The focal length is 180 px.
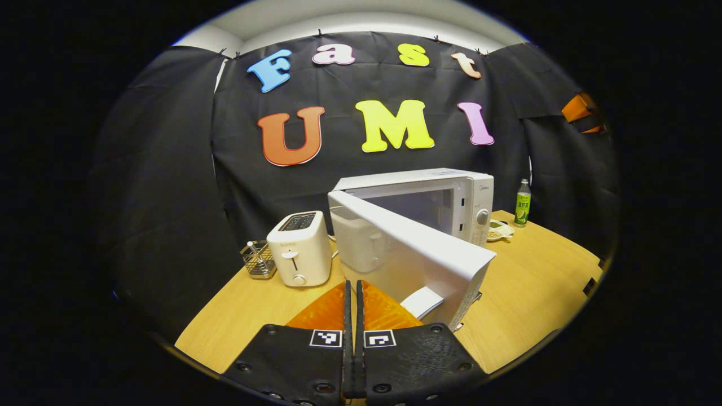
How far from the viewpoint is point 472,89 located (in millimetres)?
651

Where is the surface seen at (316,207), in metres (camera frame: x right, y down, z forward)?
(-0.176, 0.007, 0.718)

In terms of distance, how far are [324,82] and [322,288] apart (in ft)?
2.91

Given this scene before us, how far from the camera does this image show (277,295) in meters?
0.34

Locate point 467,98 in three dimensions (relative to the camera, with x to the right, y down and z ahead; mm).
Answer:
(572, -650, 670)

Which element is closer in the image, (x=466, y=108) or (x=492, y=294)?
(x=492, y=294)

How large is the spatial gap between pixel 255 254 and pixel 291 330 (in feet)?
1.30

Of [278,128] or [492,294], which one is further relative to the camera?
[278,128]

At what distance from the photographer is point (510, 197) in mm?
753

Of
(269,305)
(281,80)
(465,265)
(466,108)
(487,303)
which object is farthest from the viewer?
(466,108)

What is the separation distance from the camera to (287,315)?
276mm

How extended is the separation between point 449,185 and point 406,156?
41.2 cm

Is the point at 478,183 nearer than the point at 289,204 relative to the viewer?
Yes

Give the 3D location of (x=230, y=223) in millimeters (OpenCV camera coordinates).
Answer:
(-564, 83, 641)

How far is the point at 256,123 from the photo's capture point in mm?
604

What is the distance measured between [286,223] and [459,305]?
41.6 cm

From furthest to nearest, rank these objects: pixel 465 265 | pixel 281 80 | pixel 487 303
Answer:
pixel 281 80
pixel 487 303
pixel 465 265

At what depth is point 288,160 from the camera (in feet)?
2.19

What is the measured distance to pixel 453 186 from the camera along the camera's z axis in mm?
376

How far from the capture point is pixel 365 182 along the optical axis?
15.87 inches

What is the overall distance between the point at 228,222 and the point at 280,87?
72.3cm

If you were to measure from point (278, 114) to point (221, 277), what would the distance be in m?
0.85

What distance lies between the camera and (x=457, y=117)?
2.282ft
